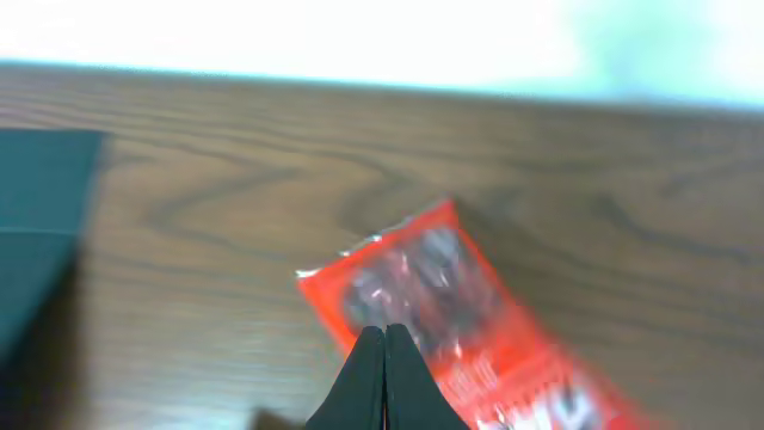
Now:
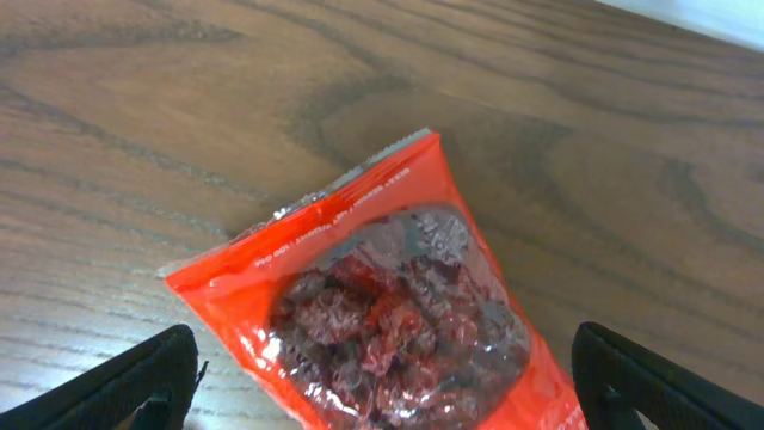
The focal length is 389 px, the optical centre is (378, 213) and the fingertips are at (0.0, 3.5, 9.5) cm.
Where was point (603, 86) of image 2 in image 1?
[538, 154]
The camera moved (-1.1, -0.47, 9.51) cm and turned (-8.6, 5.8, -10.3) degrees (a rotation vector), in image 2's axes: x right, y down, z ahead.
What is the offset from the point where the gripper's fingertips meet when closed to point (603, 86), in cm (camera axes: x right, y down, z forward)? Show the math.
In image 1: (538, 154)
Lens distortion: small
With the camera's turn undone = (538, 154) rotated by (8.6, -5.8, 10.3) degrees = (511, 122)
Shift in x = 511 - 603 = -92 px
Pixels from centre = 511 - 378 = 133 px
Depth = (focal length × move right - pixels from centre × move ahead) / shift = (389 × (-1.1) - 133 × 9.51) / (-92) = (-427.9 - 1264.83) / (-92) = -1692.73 / (-92) = 18.4 cm
Right of the camera ≈ 10.8 cm
Down from the camera ≈ -6.1 cm
Offset = (right, down, depth) - fingertips = (10.8, -6.1, 18.4) - (0.0, 3.5, 9.5) = (10.8, -9.6, 8.9) cm
Between the fingers? no
